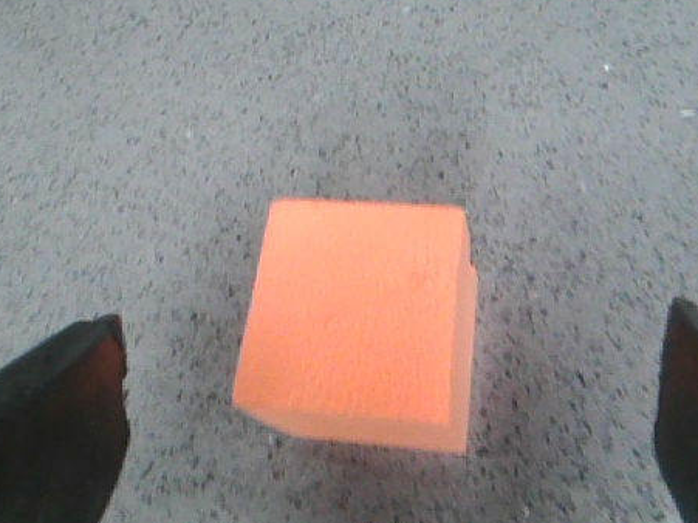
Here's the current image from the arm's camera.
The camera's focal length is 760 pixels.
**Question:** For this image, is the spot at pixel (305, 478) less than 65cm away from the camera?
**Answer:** yes

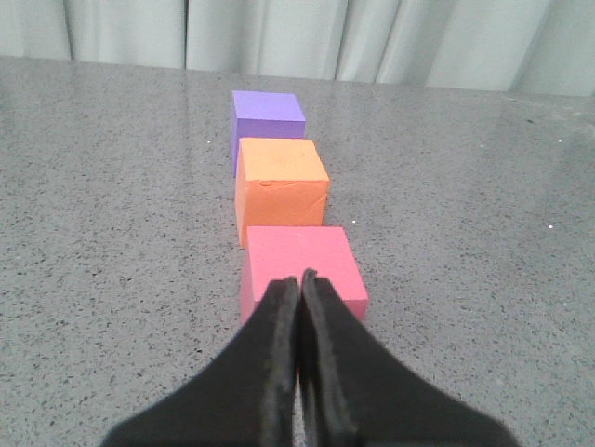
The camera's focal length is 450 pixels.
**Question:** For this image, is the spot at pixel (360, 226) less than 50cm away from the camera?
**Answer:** yes

